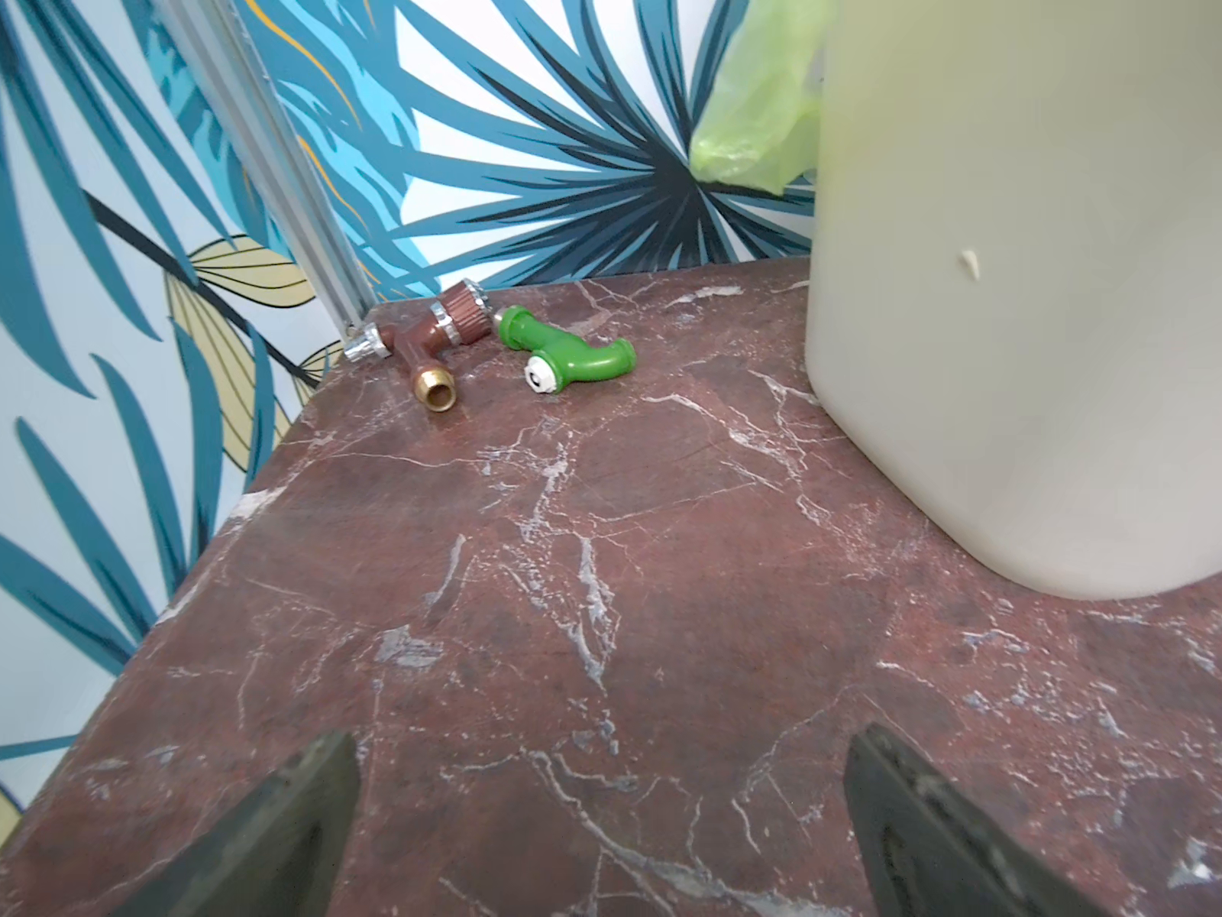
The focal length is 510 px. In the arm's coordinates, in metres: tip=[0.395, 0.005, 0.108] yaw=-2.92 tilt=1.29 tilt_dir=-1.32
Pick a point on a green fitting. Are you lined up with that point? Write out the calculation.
Green fitting: pixel (566, 360)
Where the gripper would land, going straight down: (638, 869)
Error right in the image ≈ -0.029 m
Error up in the image ≈ 0.235 m
Image right, in the arm's axes = (cos(yaw), sin(yaw)) = (cos(-2.92), sin(-2.92)) = (-0.976, -0.220)
Image up, in the arm's axes = (-sin(yaw), cos(yaw)) = (0.220, -0.976)
Move = error right × image right + error up × image up = -0.029 × (-0.976, -0.220) + 0.235 × (0.220, -0.976) = (0.080, -0.223) m
Goal = tip + move = (0.395, 0.005) + (0.080, -0.223) = (0.475, -0.218) m
Distance to move = √(0.080² + (-0.223)²) = 0.237 m
Lined up (within 0.02 m)? 0.237 ≥ 0.02, so no
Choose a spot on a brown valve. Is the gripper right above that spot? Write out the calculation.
Brown valve: pixel (430, 340)
Where the gripper would land, going straight down: (638, 869)
Error right in the image ≈ -0.128 m
Error up in the image ≈ 0.282 m
Image right, in the arm's axes = (cos(yaw), sin(yaw)) = (cos(-2.92), sin(-2.92)) = (-0.976, -0.220)
Image up, in the arm's axes = (-sin(yaw), cos(yaw)) = (0.220, -0.976)
Move = error right × image right + error up × image up = -0.128 × (-0.976, -0.220) + 0.282 × (0.220, -0.976) = (0.187, -0.247) m
Goal = tip + move = (0.395, 0.005) + (0.187, -0.247) = (0.582, -0.242) m
Distance to move = √(0.187² + (-0.247)²) = 0.310 m
Lined up (within 0.02 m)? 0.310 ≥ 0.02, so no
